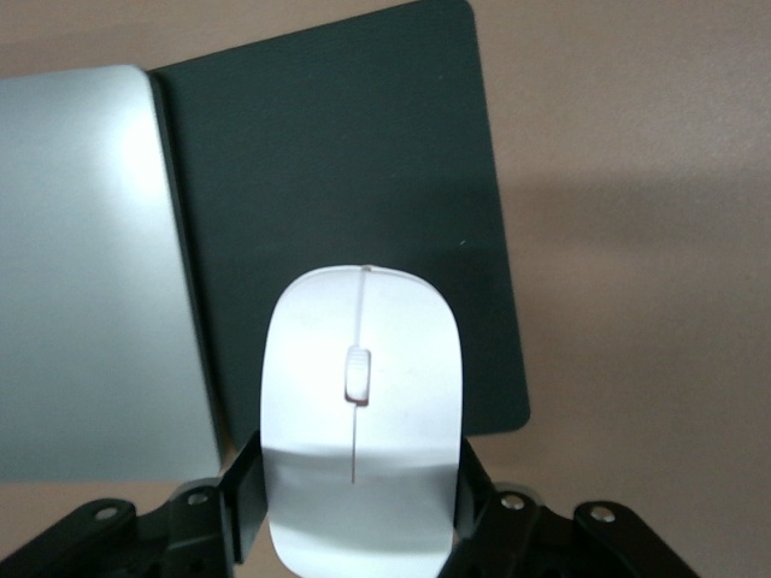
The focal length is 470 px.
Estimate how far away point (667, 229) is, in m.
0.214
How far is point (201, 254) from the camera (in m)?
0.233
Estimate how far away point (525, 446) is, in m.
0.245
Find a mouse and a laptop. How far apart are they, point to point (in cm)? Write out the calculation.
Mouse: at (362, 410), depth ≈ 12.3 cm
Laptop: at (84, 264), depth ≈ 22.8 cm
Difference across the image ≈ 15.0 cm
Depth difference = 22.8 - 12.3 = 10.5 cm
Straight-line distance = √(difference across the image² + depth difference²) = √(15.0² + 10.5²) = 18.3 cm
